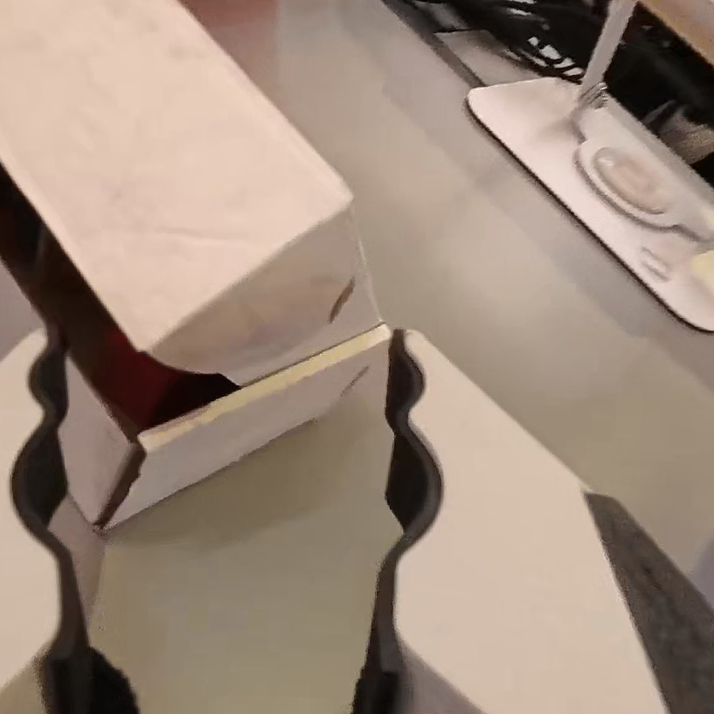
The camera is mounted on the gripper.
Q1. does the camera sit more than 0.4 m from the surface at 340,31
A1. yes

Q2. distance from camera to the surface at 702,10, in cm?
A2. It's 39.7 cm away.

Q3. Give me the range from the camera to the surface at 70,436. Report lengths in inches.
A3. 7.3 in from the camera.

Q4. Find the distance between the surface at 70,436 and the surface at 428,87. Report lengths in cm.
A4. approx 39.7 cm

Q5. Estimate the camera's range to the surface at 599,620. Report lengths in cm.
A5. Maybe 7.8 cm.

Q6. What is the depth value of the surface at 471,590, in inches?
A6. 3.1 in, roughly.

